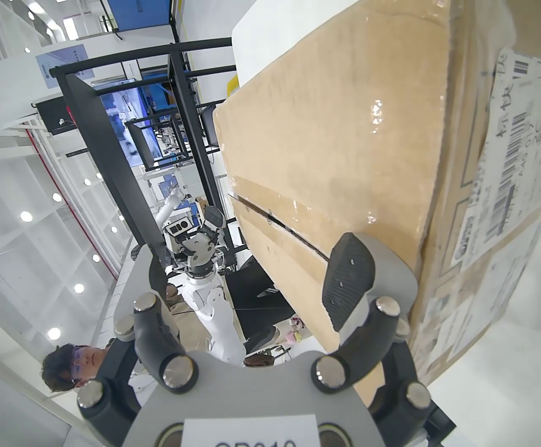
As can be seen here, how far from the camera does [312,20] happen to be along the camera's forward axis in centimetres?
27.8

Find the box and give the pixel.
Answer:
(338,127)

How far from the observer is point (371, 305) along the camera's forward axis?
2.76 inches

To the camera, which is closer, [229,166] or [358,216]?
[358,216]

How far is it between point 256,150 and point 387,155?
13.3 centimetres

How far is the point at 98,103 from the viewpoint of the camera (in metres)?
0.729

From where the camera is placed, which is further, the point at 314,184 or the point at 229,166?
the point at 229,166

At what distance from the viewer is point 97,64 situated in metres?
0.513

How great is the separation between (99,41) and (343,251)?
153.92 inches

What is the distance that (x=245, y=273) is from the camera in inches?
40.45

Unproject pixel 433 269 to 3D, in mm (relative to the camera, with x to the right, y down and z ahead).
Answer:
(68, 18, 76)

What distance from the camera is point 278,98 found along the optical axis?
12.2 cm

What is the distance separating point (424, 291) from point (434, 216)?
0.034 metres

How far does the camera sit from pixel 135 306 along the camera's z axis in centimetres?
7.6

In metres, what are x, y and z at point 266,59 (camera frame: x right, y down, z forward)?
(0.010, -0.364, 0.437)

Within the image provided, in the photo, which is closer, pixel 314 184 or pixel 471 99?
pixel 471 99

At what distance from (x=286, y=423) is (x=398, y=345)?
0.055 m

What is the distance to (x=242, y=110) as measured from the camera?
0.185 meters
